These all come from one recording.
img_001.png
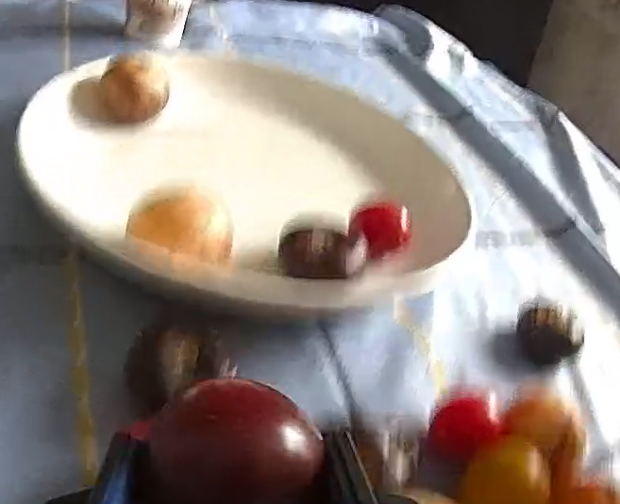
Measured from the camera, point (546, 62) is 169 cm away.
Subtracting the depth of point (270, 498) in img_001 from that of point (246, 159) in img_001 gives 26 cm.
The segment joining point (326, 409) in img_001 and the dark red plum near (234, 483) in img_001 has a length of 13 cm.
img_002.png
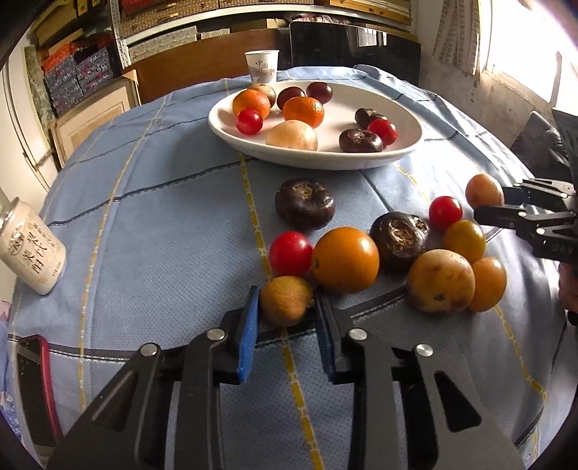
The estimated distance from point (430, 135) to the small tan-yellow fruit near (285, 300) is 34 cm.
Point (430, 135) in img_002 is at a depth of 27 cm.
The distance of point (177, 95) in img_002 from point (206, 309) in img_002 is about 53 cm.
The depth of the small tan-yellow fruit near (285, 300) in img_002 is 11 cm.
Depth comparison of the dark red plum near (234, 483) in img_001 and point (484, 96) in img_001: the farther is point (484, 96) in img_001.
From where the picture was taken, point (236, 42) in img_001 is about 55 cm away.
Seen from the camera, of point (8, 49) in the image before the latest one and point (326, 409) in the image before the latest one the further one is point (8, 49) in the image before the latest one.
